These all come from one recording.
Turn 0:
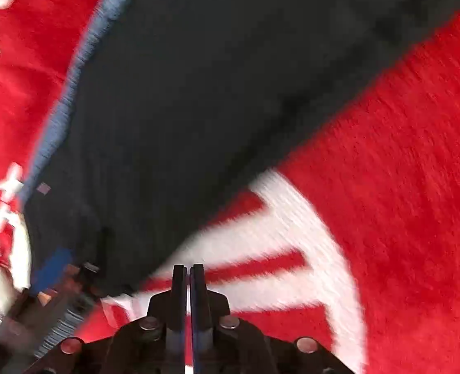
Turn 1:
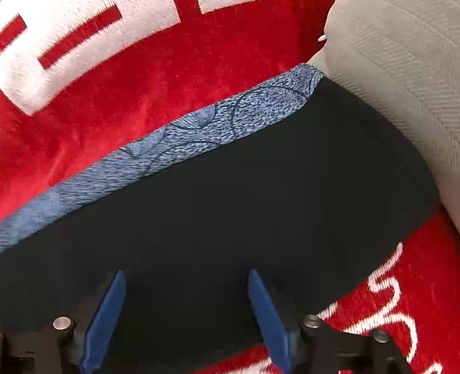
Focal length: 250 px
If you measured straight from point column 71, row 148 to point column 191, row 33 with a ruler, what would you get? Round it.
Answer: Just about 0.16 m.
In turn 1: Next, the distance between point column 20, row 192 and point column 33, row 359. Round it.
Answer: 0.25 m or so.
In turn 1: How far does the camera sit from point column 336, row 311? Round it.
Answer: Looks like 0.12 m.
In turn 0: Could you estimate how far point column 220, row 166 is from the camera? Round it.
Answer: It's roughly 0.12 m from the lens.
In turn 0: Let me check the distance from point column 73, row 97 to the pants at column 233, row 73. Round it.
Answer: Roughly 0.18 m.
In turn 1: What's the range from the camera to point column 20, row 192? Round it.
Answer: Somewhere near 0.21 m.
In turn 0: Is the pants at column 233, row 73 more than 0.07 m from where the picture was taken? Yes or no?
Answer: yes
